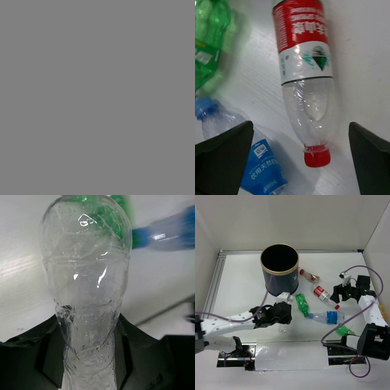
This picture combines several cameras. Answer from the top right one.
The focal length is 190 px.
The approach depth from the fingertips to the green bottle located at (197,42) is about 5.0 inches.
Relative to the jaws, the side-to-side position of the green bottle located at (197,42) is 5.3 inches left.
